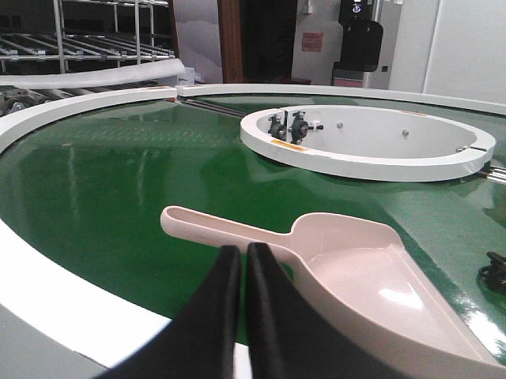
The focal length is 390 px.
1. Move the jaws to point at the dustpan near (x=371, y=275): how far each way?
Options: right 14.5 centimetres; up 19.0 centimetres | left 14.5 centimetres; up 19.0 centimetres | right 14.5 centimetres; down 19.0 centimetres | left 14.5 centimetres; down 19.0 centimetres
right 14.5 centimetres; down 19.0 centimetres
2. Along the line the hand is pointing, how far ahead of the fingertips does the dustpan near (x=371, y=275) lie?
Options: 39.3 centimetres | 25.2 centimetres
25.2 centimetres
